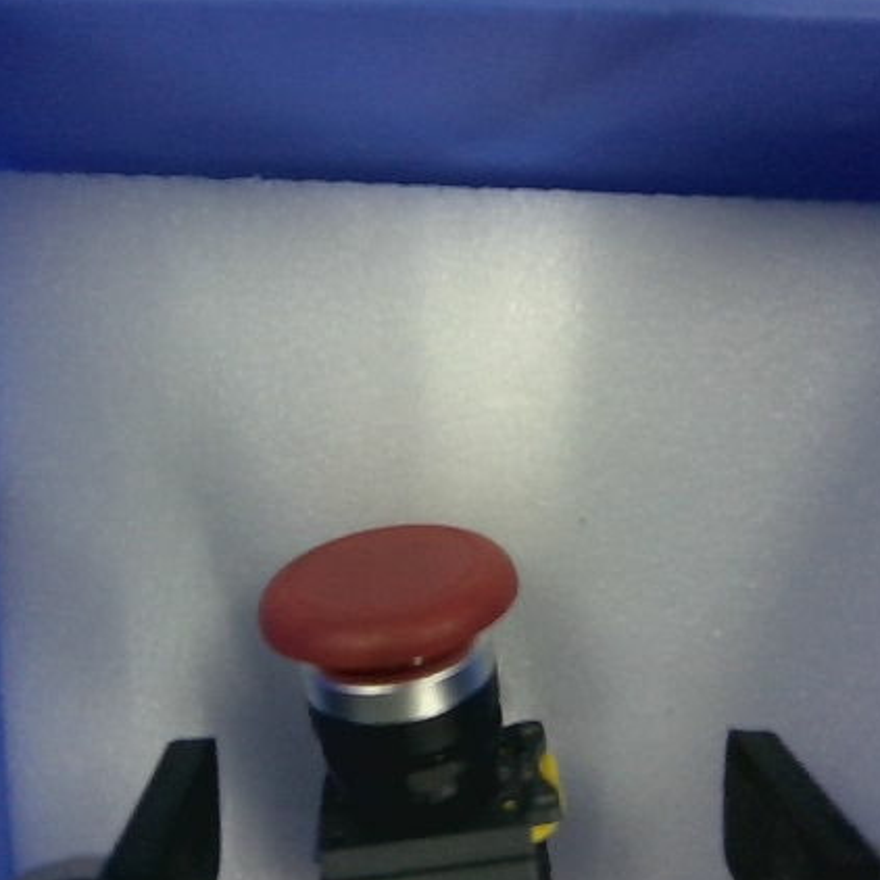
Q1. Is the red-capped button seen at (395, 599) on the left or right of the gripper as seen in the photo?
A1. left

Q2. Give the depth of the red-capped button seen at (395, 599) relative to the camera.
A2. approximately 5.5 inches

